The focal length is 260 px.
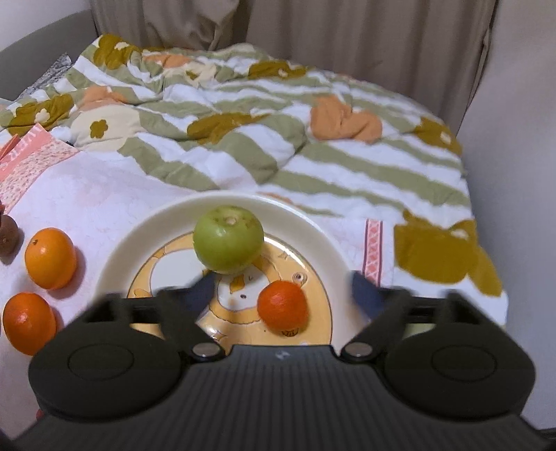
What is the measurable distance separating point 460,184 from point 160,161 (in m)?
0.78

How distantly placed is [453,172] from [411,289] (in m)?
0.45

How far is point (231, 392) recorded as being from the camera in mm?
42

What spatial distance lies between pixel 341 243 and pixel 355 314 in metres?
0.09

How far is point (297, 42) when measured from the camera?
1.05 m

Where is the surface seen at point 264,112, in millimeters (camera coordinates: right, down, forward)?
(-49, -289, 700)

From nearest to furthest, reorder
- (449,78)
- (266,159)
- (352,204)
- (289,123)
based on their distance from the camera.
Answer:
(352,204) → (266,159) → (289,123) → (449,78)

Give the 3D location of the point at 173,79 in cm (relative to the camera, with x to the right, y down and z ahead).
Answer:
(-37.4, -46.6, 76.1)

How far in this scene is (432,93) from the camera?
3.289 ft

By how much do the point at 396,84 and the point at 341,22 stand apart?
0.40 m

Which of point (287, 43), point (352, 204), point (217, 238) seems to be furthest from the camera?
point (287, 43)

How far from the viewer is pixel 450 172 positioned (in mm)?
595

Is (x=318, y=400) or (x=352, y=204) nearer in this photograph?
(x=318, y=400)

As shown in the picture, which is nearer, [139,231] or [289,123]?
[139,231]

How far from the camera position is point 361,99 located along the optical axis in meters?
0.83

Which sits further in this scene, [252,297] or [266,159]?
[266,159]

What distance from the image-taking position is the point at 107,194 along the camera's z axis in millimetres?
251

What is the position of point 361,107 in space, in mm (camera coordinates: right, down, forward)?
(272, -362, 800)

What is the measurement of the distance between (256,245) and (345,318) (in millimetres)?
84

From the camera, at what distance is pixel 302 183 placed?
1.828 feet

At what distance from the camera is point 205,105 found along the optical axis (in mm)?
694

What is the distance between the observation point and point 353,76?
1083mm

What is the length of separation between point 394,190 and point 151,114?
671 millimetres
